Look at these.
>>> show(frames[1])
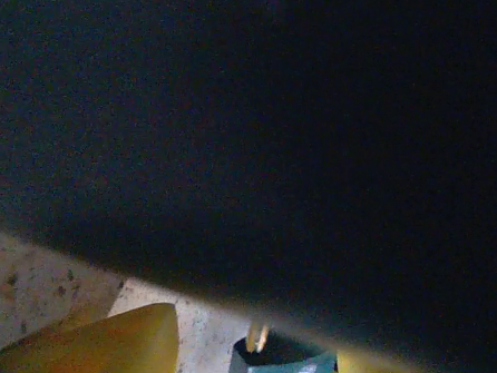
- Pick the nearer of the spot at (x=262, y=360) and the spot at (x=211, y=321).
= spot at (x=262, y=360)
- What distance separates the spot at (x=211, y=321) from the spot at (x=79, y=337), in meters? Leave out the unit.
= 0.10
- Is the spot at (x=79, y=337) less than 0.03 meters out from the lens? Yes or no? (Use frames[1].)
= no
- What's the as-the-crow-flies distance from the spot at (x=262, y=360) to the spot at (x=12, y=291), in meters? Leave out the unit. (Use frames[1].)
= 0.05
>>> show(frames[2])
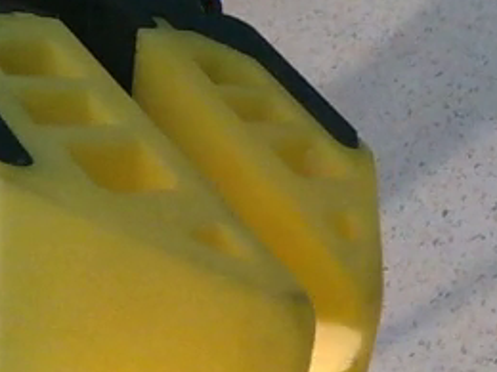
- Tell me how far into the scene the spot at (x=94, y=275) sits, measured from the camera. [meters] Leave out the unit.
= 0.08
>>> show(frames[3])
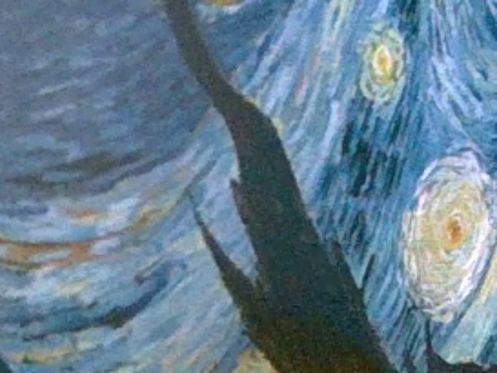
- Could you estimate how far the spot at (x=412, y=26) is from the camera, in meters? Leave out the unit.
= 0.09
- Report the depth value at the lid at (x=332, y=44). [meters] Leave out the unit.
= 0.08
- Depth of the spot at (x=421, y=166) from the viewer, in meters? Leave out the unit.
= 0.09
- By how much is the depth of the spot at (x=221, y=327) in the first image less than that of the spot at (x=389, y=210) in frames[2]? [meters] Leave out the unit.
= 0.22
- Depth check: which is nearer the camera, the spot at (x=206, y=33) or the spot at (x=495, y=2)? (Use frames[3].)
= spot at (x=206, y=33)
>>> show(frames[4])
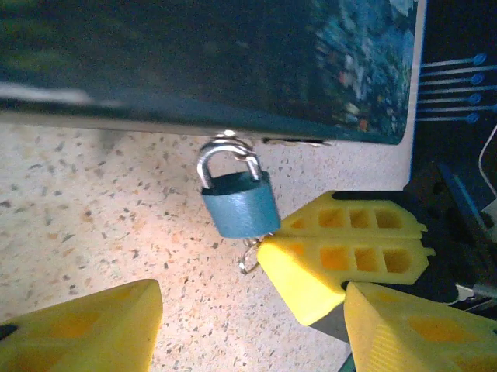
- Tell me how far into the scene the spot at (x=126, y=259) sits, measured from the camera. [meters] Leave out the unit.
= 0.11
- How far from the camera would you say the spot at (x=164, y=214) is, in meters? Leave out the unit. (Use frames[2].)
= 0.08
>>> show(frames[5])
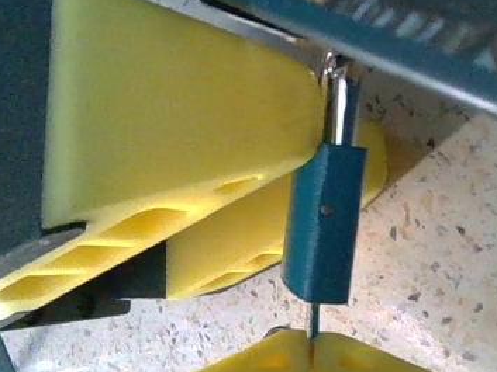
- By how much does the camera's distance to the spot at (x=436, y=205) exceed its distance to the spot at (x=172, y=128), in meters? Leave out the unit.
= 0.04
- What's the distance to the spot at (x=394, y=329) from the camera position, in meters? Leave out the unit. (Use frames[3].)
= 0.09
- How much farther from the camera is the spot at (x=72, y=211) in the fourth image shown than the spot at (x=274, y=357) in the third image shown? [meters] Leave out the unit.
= 0.02
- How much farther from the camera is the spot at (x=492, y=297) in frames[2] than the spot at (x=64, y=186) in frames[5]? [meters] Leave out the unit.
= 0.25
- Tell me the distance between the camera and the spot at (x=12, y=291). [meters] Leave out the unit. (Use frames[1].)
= 0.07
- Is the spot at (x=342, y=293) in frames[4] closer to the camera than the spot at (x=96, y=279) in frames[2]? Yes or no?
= no
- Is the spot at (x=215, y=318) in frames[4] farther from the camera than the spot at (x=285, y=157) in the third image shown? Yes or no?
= yes
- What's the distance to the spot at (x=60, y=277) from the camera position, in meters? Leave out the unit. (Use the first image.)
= 0.08
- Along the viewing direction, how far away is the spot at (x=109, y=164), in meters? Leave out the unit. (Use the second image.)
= 0.09
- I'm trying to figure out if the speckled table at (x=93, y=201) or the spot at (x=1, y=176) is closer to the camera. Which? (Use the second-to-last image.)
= spot at (x=1, y=176)
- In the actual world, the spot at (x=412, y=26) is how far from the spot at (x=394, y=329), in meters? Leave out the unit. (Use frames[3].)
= 0.04
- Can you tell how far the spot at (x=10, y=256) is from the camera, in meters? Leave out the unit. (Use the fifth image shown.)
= 0.07
